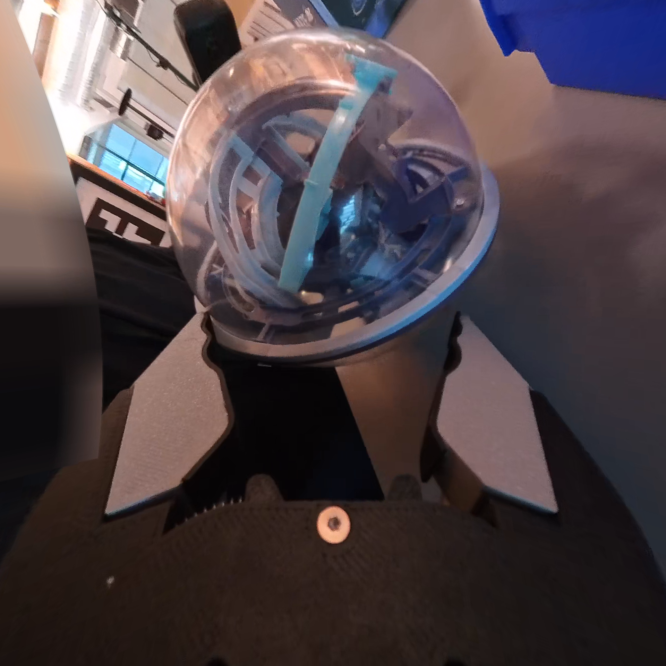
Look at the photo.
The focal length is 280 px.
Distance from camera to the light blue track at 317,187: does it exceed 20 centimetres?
nope

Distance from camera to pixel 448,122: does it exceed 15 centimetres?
nope

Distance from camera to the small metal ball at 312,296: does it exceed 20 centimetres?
nope

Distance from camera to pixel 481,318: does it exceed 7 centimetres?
yep

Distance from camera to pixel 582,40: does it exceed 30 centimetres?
nope

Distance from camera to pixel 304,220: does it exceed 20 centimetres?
nope

